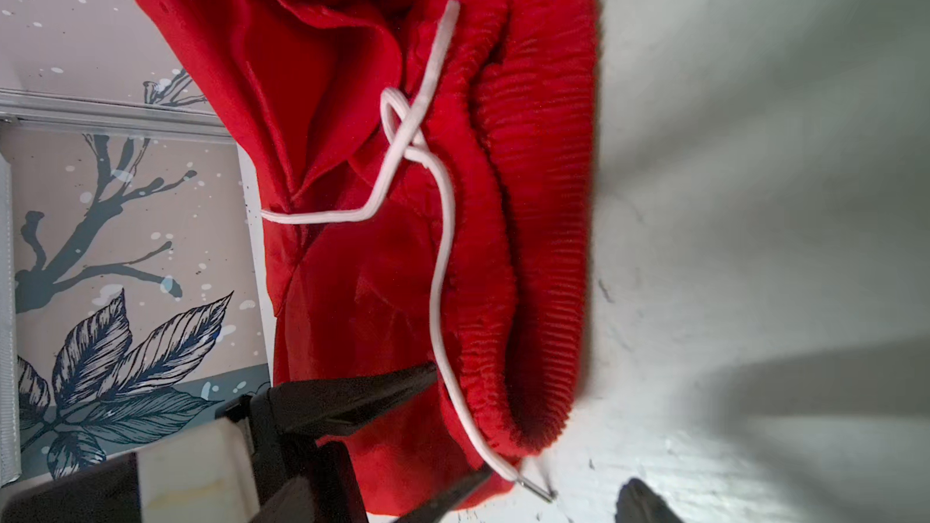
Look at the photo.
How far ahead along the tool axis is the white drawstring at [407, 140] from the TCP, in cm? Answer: 9.6
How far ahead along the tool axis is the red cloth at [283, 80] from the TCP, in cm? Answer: 12.0
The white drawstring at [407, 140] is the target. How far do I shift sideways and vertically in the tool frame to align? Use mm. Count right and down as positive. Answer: -21, -62
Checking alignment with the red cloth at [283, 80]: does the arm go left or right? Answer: left
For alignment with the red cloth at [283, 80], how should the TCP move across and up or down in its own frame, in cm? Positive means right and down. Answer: -7.4, -8.2
